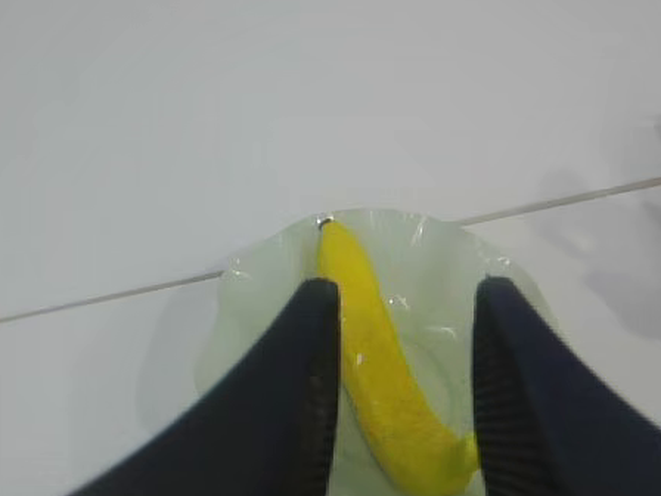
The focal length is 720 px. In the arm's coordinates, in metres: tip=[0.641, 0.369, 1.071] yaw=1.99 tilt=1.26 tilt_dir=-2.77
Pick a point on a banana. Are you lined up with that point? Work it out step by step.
Banana: at (381, 387)
Spot straight below the gripper: below the image
Error right in the image ≈ 0.032 m
Error up in the image ≈ 0.161 m
Image right, in the arm's axes = (cos(yaw), sin(yaw)) = (cos(1.99), sin(1.99)) = (-0.407, 0.913)
Image up, in the arm's axes = (-sin(yaw), cos(yaw)) = (-0.913, -0.407)
Move = error right * image right + error up * image up = 0.032 * (-0.407, 0.913) + 0.161 * (-0.913, -0.407) = (-0.160, -0.036) m
Target = tip + move = (0.641, 0.369) + (-0.160, -0.036) = (0.481, 0.333) m
Length of the move = sqrt((-0.160)^2 + (-0.036)^2) = 0.164 m
Lined up (within 0.02 m)? 0.164 >= 0.02, so no
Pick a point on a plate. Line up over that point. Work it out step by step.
Plate: at (263, 298)
Spot straight below the gripper: below the image
Error right in the image ≈ -0.044 m
Error up in the image ≈ 0.216 m
Image right, in the arm's axes = (cos(yaw), sin(yaw)) = (cos(1.99), sin(1.99)) = (-0.407, 0.913)
Image up, in the arm's axes = (-sin(yaw), cos(yaw)) = (-0.913, -0.407)
Move = error right * image right + error up * image up = -0.044 * (-0.407, 0.913) + 0.216 * (-0.913, -0.407) = (-0.179, -0.128) m
Target = tip + move = (0.641, 0.369) + (-0.179, -0.128) = (0.462, 0.241) m
Length of the move = sqrt((-0.179)^2 + (-0.128)^2) = 0.220 m
Lined up to begin with (within 0.02 m)? 0.220 >= 0.02, so no
